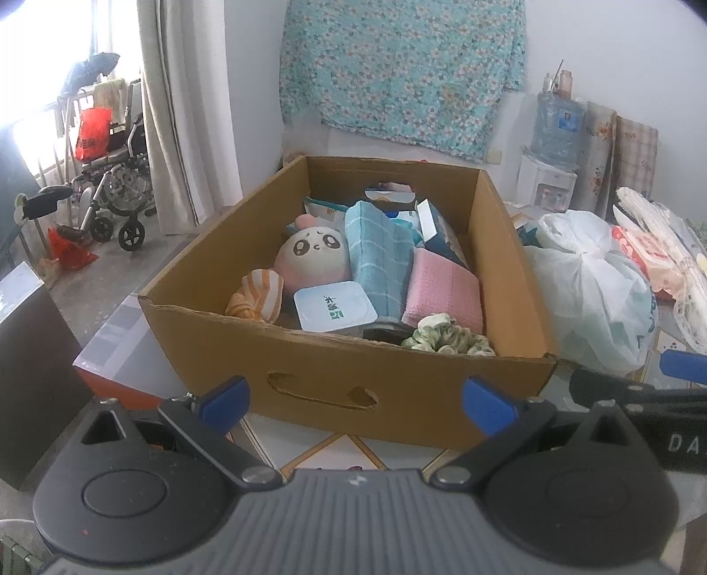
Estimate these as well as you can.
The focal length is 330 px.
Question: I need the actual distance from the surface at x=308, y=307 to the surface at x=98, y=208, not the on-screen one. Roughly is fine.
Answer: Roughly 151 cm.

Question: If you stretched a string from the surface at x=183, y=311 straight to the cardboard box seen at x=353, y=380, how long would it be? Roughly is fine.
Answer: I get 13 cm.

Question: Which sits further from the lens, the surface at x=187, y=169 or the cardboard box seen at x=353, y=380?
Answer: The surface at x=187, y=169 is deeper.

Question: Is the surface at x=183, y=311 nearer the camera than the surface at x=255, y=471, or is it the reverse?
Answer: The surface at x=255, y=471 is closer to the camera.

